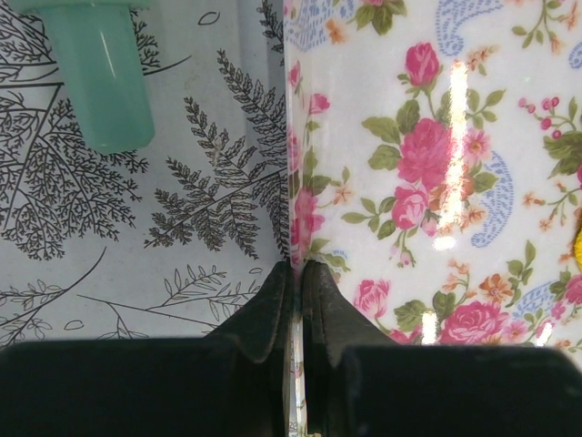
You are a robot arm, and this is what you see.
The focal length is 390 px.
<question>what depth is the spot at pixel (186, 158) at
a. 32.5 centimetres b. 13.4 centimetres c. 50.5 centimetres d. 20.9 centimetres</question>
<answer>b</answer>
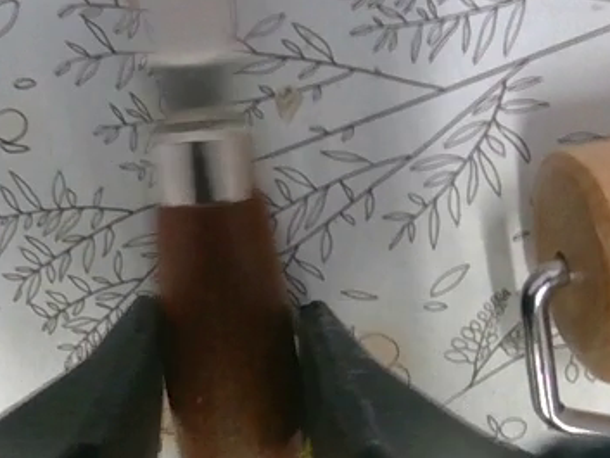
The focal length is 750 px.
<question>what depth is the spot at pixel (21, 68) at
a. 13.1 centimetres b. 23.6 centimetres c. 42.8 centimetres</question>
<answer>a</answer>
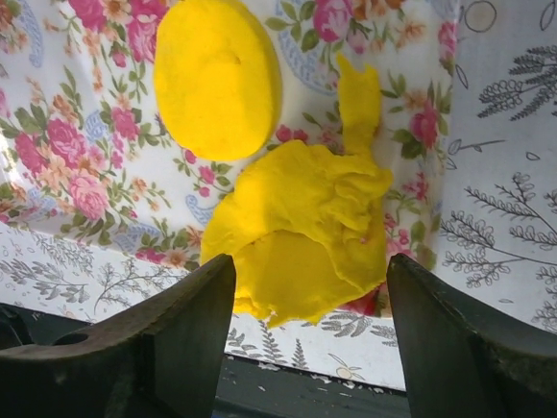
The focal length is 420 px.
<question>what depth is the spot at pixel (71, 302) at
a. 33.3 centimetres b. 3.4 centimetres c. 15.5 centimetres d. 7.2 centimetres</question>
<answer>a</answer>
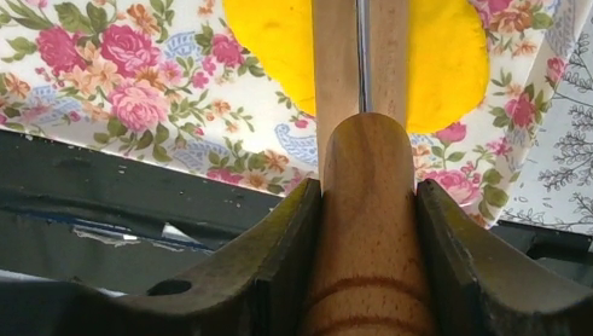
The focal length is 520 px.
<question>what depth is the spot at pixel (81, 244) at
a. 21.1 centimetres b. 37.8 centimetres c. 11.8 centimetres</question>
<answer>b</answer>
